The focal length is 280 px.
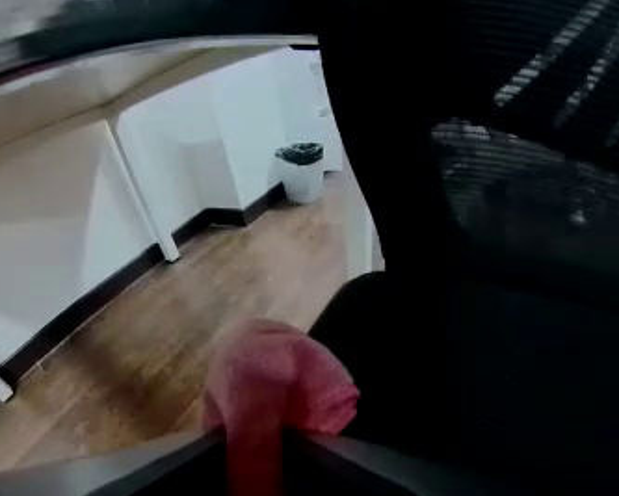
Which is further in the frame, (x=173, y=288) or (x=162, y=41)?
(x=173, y=288)

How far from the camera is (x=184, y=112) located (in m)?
1.14

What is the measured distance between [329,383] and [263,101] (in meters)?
1.54

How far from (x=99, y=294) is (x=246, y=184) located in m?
0.86

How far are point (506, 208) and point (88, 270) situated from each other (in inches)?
49.19

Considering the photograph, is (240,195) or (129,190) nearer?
(129,190)

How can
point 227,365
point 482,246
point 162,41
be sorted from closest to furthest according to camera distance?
point 162,41, point 227,365, point 482,246

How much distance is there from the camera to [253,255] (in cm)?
118.2

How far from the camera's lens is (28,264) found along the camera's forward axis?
0.70m

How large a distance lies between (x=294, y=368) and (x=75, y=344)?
45.11 inches

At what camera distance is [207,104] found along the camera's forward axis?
110.2cm

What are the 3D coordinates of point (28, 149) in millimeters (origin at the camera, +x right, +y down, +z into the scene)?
(-919, -377, 656)

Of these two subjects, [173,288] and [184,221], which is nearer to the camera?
[173,288]

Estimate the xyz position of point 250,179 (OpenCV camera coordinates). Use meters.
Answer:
(-0.294, -0.353, 1.396)

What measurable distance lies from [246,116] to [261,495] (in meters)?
1.45

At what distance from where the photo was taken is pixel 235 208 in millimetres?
1386

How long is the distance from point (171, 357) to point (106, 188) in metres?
0.74

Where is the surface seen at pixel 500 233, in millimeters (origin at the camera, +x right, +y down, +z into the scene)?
(122, -12, 168)

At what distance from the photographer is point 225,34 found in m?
0.09

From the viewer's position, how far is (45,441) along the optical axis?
0.46m

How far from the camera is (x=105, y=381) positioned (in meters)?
0.65

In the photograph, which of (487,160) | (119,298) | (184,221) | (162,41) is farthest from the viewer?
(184,221)

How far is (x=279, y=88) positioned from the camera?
4.890 ft
